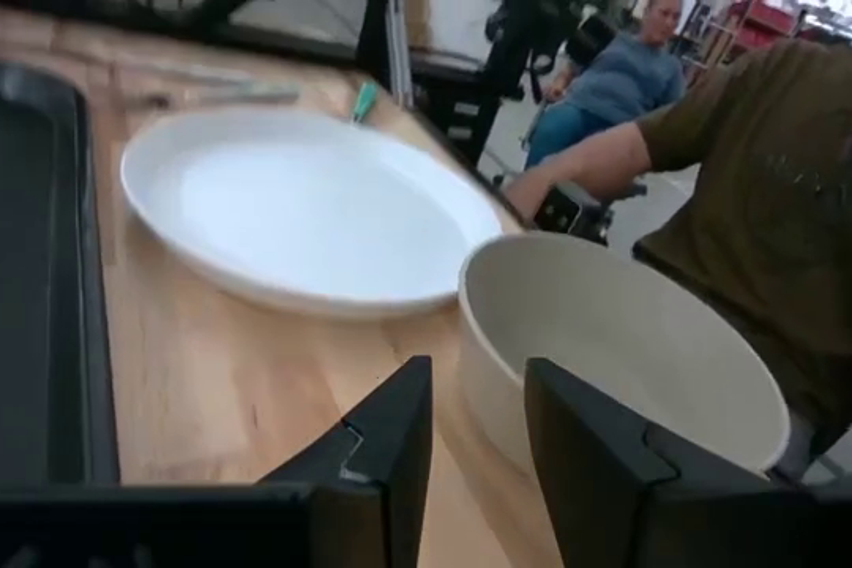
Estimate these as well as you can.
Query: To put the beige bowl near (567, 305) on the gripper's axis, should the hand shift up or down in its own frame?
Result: down
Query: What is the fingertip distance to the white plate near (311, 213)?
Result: 0.301 meters
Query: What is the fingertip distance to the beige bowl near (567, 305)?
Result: 0.236 meters
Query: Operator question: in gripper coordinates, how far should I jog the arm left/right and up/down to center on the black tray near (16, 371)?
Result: 0.191 meters to the left, 0.053 meters down
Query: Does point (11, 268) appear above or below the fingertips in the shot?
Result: above
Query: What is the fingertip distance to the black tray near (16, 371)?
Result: 0.221 meters
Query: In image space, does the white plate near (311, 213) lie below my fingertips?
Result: no
